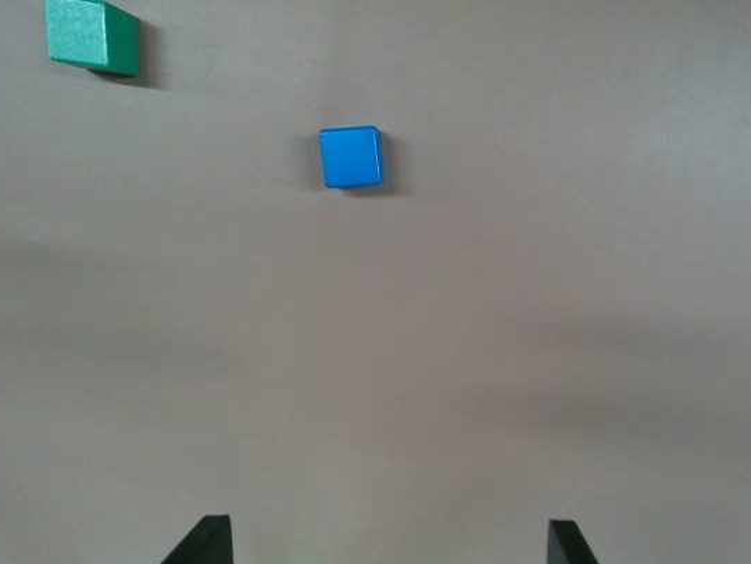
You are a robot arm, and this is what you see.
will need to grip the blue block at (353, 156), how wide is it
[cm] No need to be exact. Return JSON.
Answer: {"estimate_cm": 5}
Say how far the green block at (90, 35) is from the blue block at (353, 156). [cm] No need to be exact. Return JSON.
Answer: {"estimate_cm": 23}
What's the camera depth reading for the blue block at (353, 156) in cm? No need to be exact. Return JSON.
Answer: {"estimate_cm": 47}
